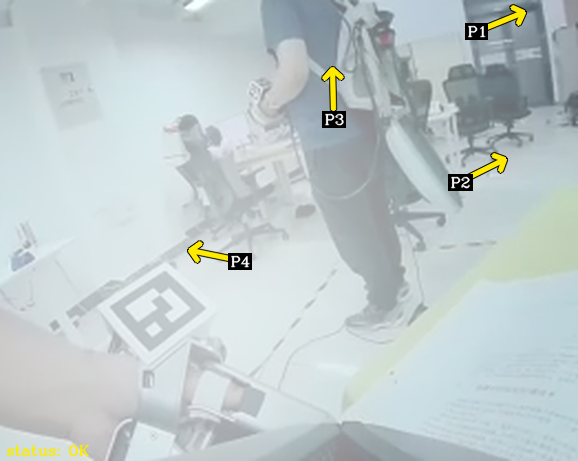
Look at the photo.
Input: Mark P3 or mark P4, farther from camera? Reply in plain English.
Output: Between mark P3 and mark P4, the greater distance from the camera belongs to mark P4.
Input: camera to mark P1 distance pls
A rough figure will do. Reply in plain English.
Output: Mark P1 is at a depth of 4.0 meters.
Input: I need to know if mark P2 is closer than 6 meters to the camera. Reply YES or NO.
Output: YES
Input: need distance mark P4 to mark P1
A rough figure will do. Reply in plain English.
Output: The segment joining mark P4 and mark P1 has a length of 5.9 meters.
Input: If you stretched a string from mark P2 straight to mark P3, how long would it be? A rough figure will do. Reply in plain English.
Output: As the crow flies, mark P2 to mark P3 is 3.1 meters.
